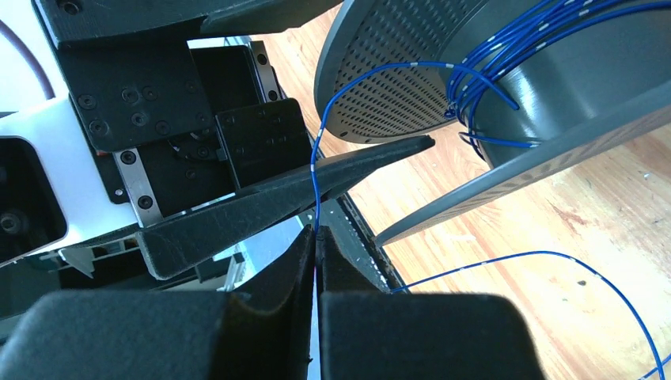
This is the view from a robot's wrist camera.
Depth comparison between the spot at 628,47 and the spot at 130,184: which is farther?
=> the spot at 130,184
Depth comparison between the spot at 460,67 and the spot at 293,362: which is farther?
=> the spot at 460,67
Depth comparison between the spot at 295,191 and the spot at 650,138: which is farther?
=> the spot at 650,138
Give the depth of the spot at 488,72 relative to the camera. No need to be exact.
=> around 128 millimetres
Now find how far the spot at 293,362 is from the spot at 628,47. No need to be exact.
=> around 136 millimetres
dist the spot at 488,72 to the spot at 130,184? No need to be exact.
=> around 149 millimetres
